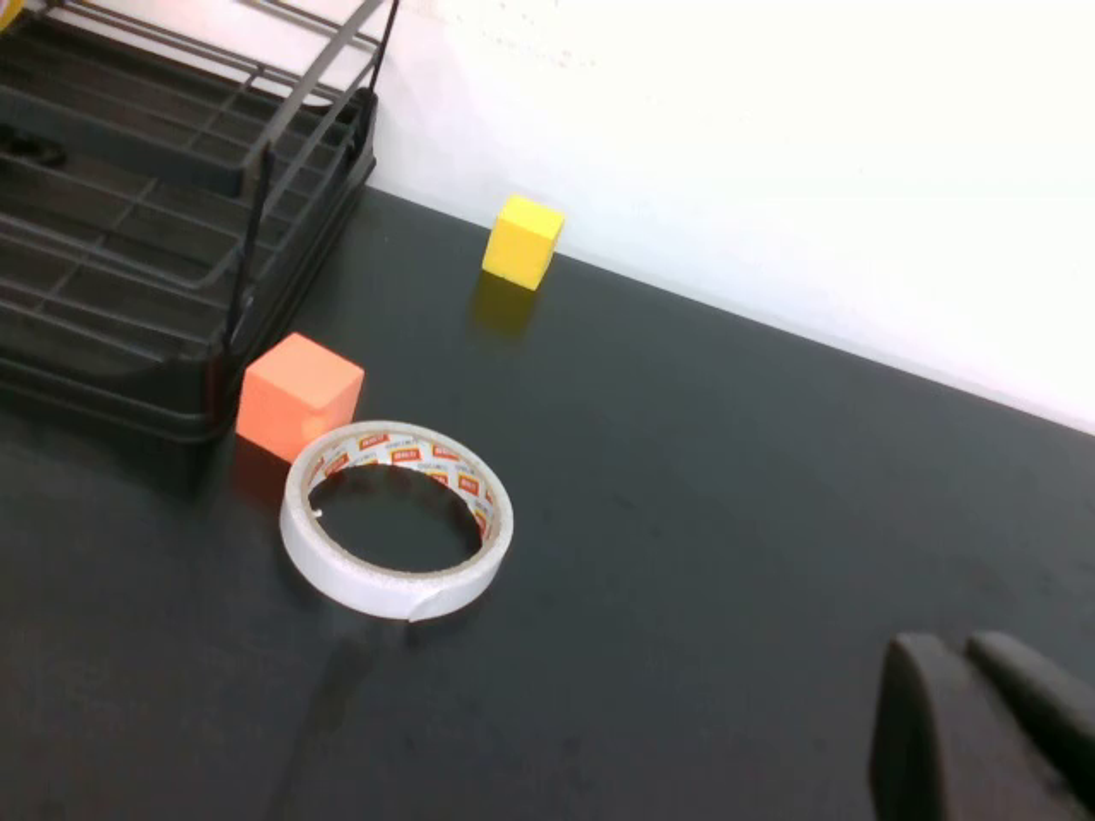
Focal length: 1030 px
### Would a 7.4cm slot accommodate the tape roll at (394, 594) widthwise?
No.

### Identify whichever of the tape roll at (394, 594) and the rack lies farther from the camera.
rack

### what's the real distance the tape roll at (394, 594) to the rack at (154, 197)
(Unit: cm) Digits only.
28.1

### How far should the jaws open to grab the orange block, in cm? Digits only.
4.8

